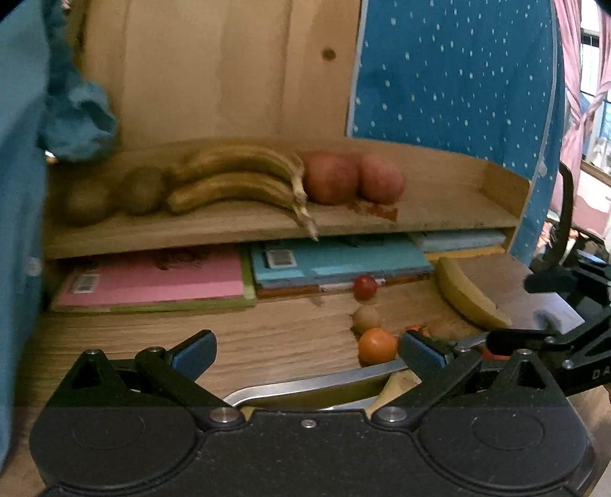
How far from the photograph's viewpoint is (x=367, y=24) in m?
0.27

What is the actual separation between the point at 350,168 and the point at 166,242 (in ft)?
0.69

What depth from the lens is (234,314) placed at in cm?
26.1

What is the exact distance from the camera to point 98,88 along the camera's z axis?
0.21 metres

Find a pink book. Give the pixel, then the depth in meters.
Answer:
[157, 279], 0.262 meters

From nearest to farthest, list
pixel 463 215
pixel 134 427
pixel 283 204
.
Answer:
pixel 134 427
pixel 283 204
pixel 463 215

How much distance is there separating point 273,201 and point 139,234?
14.3 cm

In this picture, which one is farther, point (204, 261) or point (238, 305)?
point (204, 261)

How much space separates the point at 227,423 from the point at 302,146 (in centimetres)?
32.6

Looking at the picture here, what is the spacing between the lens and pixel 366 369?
0.20 metres

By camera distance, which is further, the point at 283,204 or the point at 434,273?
the point at 434,273

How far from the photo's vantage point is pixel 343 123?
1.138 ft

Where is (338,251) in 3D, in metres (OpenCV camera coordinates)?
(0.035, -0.014, 0.328)

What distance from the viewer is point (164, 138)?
0.30m

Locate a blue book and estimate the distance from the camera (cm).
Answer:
(340,262), 31.2 cm

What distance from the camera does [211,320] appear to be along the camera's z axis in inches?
9.87

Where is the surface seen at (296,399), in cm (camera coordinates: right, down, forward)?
(-0.8, 9.4, 18.3)

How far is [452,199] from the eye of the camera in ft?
1.31

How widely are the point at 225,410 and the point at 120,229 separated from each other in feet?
0.85
